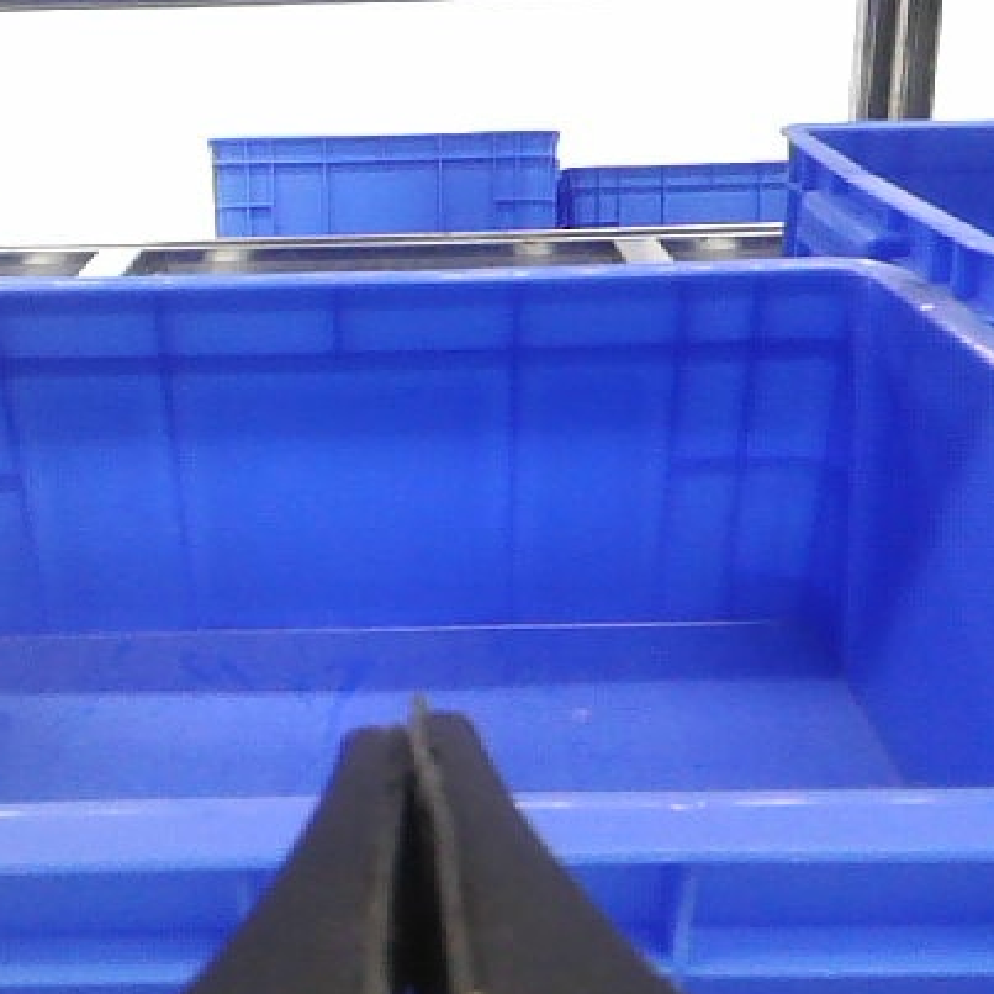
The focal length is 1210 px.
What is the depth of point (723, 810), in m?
0.189
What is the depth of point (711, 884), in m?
0.190
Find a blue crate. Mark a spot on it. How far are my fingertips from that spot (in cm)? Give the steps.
Where the fingertips would meet: pixel (418, 813), depth ≈ 11.7 cm
Blue crate: pixel (386, 181), depth ≈ 149.3 cm
Ahead = object depth − fingertip depth = 149.3 − 11.7 = 137.6 cm
Right of the fingertips ≈ -0.4 cm
Down from the fingertips ≈ -39.9 cm
Distance = √(ahead² + right² + down²) = √(137.6² + (-0.4)² + (-39.9)²) = 143.3 cm
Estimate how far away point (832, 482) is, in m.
0.492
